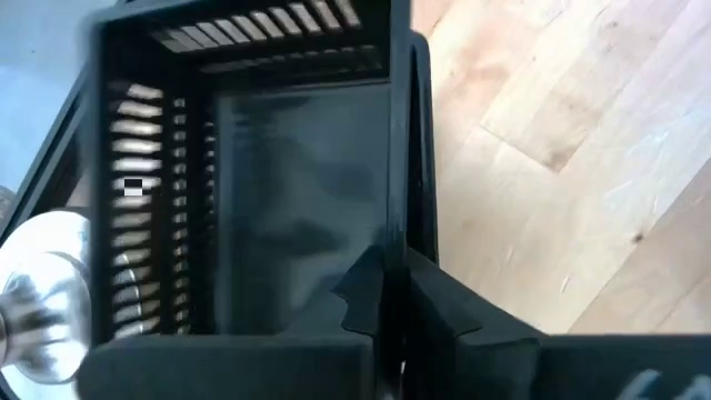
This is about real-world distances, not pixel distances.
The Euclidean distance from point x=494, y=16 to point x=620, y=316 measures 15.8 centimetres.
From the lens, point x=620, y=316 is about 16.5 centimetres away.
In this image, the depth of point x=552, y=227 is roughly 17.3 centimetres.
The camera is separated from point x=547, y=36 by 17.6 centimetres.
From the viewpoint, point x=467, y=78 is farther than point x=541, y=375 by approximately 14.9 centimetres.
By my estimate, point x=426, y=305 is 7.5 centimetres from the camera.
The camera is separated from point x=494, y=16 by 18.3 centimetres.
